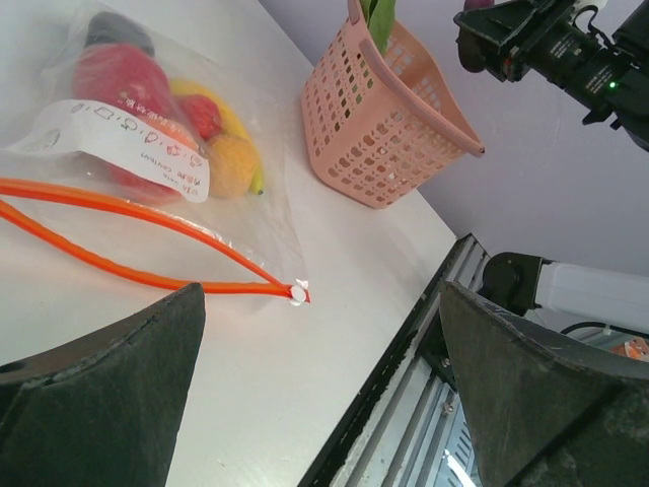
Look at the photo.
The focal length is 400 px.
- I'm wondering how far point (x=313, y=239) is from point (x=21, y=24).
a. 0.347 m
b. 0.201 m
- a. 0.347 m
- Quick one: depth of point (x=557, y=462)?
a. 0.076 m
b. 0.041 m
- a. 0.076 m
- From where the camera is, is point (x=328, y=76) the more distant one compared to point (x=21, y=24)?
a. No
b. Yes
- b. Yes
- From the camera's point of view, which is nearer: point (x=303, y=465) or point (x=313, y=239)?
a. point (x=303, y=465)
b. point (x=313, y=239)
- a. point (x=303, y=465)
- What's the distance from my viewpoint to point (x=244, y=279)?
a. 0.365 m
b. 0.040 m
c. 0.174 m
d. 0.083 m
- a. 0.365 m
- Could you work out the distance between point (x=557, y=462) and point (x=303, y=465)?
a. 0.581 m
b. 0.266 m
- b. 0.266 m
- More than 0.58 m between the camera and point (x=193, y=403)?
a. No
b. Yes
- a. No
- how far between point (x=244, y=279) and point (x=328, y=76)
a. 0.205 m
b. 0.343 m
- b. 0.343 m
